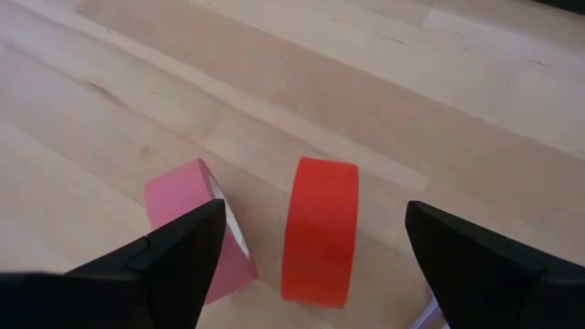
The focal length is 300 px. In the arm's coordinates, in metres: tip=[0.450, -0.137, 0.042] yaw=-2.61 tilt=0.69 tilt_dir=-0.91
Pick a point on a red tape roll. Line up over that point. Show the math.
Red tape roll: pixel (319, 228)
Where the gripper would land: (320, 215)
Offset right in the picture ≈ 0.000 m
Offset up in the picture ≈ -0.006 m
Picture right, in the arm's axes = (cos(yaw), sin(yaw)) = (cos(-2.61), sin(-2.61)) = (-0.862, -0.507)
Picture up, in the arm's axes = (-sin(yaw), cos(yaw)) = (0.507, -0.862)
Move = offset right · picture right + offset up · picture up = 0.000 · (-0.862, -0.507) + (-0.006) · (0.507, -0.862) = (-0.003, 0.005) m
Goal = tip + move = (0.450, -0.137) + (-0.003, 0.005) = (0.447, -0.132) m
Length of the move = √((-0.003)² + 0.005²) = 0.006 m
Lined up before moving (within 0.02 m)? 0.006 < 0.02, so yes
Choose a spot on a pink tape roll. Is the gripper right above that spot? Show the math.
Pink tape roll: pixel (177, 193)
Where the gripper would land: (320, 215)
Offset right in the picture ≈ -0.054 m
Offset up in the picture ≈ 0.009 m
Picture right, in the arm's axes = (cos(yaw), sin(yaw)) = (cos(-2.61), sin(-2.61)) = (-0.862, -0.507)
Picture up, in the arm's axes = (-sin(yaw), cos(yaw)) = (0.507, -0.862)
Move = offset right · picture right + offset up · picture up = -0.054 · (-0.862, -0.507) + 0.009 · (0.507, -0.862) = (0.051, 0.020) m
Goal = tip + move = (0.450, -0.137) + (0.051, 0.020) = (0.501, -0.117) m
Length of the move = √(0.051² + 0.020²) = 0.055 m
Lined up (within 0.02 m)? 0.055 ≥ 0.02, so no
